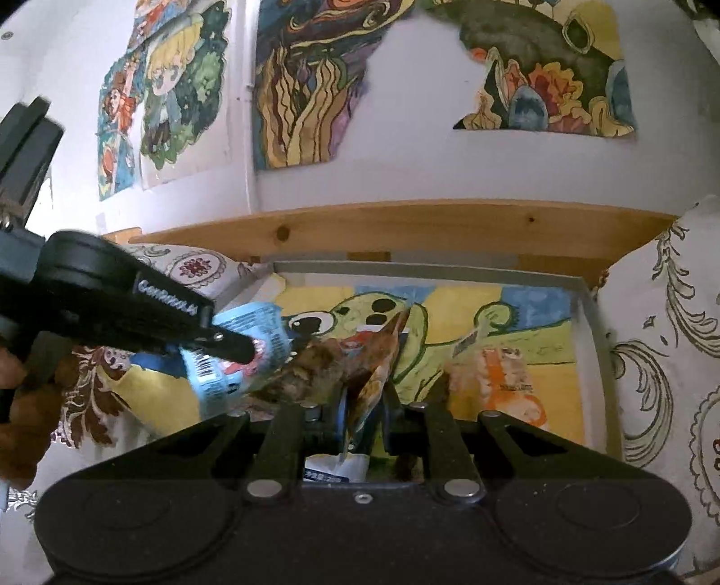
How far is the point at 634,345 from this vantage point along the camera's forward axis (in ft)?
0.559

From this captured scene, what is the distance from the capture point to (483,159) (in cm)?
35.3

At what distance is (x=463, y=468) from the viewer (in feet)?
0.203

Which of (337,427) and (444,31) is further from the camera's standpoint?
(444,31)

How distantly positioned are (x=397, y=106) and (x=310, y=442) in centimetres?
40.7

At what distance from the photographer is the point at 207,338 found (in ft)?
0.473

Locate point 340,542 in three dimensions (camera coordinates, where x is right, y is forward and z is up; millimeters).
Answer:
(-4, 42, -36)

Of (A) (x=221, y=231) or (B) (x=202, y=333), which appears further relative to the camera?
(A) (x=221, y=231)

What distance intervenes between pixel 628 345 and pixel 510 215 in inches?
6.96

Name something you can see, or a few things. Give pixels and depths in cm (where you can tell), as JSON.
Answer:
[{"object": "orange packet", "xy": [499, 382], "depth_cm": 17.6}, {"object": "tray", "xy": [589, 324], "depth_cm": 21.7}, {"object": "light-blue snack packet", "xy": [263, 328]}]

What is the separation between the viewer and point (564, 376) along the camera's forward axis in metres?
0.206

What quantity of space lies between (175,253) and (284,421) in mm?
376

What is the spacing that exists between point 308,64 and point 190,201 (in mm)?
311

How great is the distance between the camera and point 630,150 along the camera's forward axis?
275mm

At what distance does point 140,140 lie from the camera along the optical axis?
0.526 meters

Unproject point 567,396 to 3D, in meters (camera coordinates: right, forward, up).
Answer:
(0.136, 0.190, -0.058)

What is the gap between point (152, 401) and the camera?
0.229m

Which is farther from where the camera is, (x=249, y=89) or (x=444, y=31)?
(x=249, y=89)
